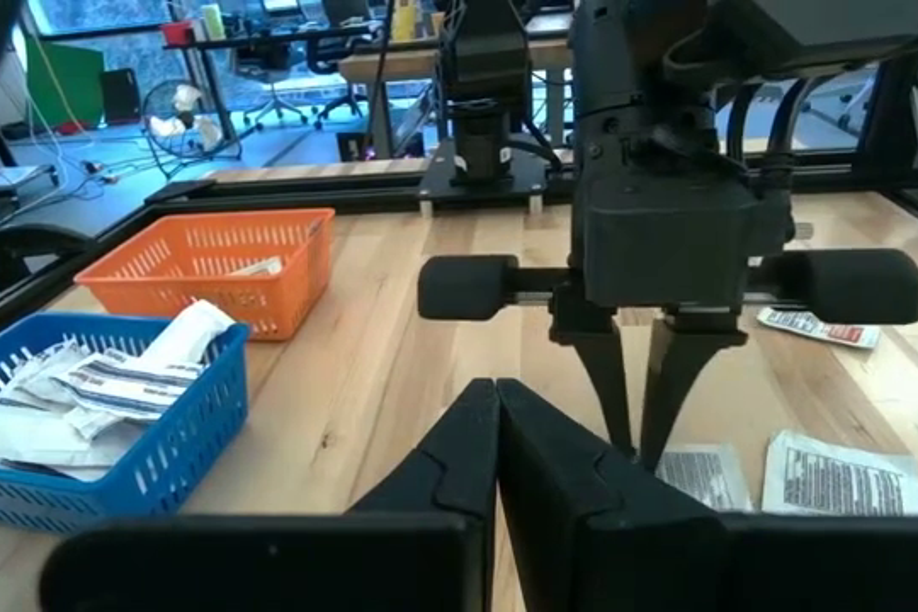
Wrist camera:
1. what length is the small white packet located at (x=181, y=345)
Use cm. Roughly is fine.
4
